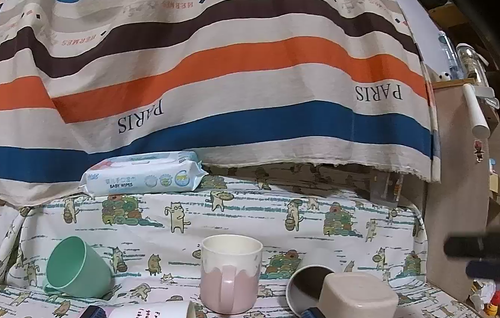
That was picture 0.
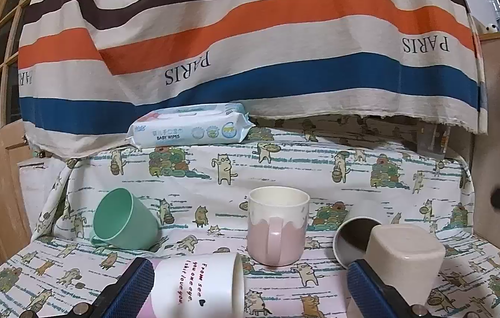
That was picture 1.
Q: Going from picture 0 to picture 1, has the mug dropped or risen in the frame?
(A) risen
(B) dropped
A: A
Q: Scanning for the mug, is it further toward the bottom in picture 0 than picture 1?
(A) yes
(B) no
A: A
